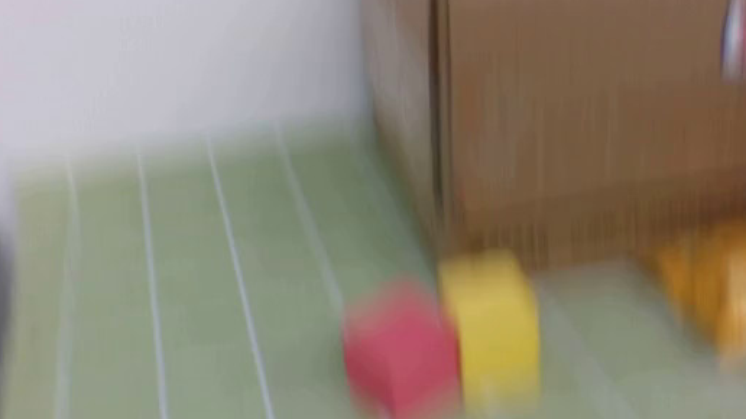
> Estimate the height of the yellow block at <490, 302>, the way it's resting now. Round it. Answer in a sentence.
I'd say 4 centimeters.
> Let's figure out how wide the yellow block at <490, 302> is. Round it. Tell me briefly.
Something like 4 centimeters.
